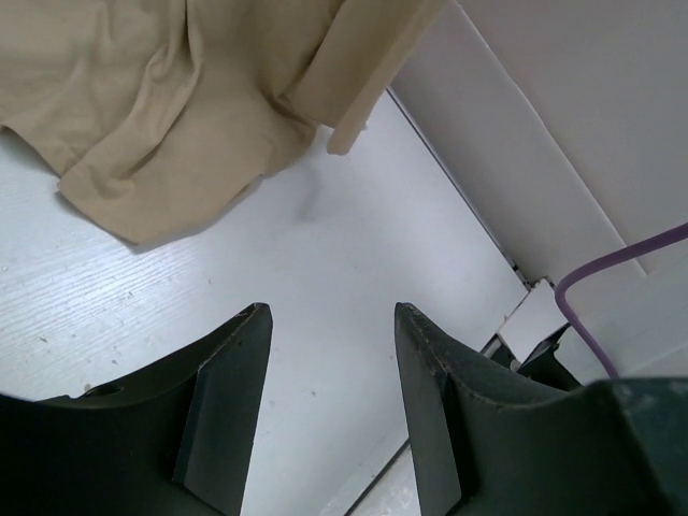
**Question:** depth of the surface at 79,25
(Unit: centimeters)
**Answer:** 42.6 centimeters

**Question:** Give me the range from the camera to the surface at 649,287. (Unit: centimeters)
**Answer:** 33.4 centimeters

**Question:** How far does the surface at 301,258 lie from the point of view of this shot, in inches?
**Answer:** 18.0 inches

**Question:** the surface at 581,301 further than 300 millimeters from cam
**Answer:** Yes

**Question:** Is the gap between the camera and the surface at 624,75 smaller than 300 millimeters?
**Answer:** No

